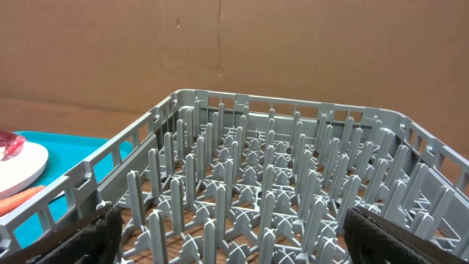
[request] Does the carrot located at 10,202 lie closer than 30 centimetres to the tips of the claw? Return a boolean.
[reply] False
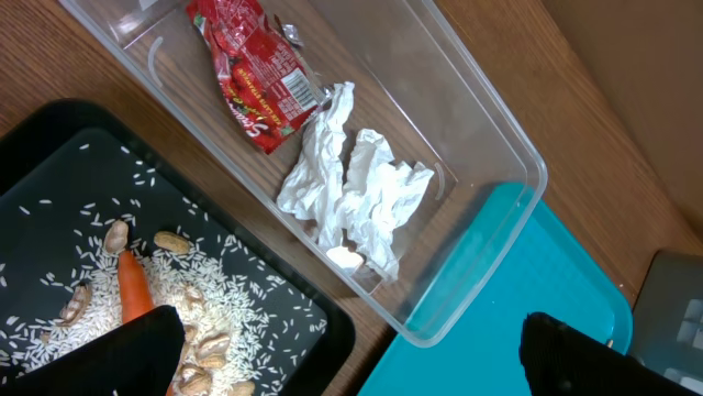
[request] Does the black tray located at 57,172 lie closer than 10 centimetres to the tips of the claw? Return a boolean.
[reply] False
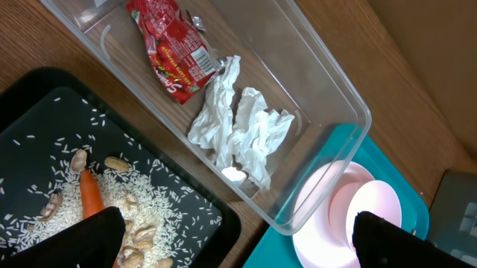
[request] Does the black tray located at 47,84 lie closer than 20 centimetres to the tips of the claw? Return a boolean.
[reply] False
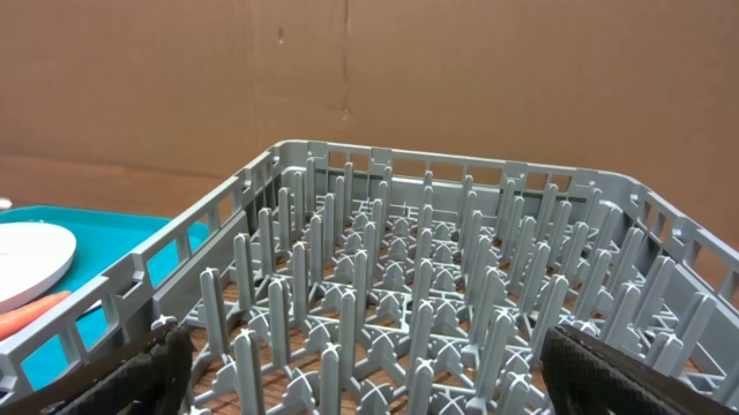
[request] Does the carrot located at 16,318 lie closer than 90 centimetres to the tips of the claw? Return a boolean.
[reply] True
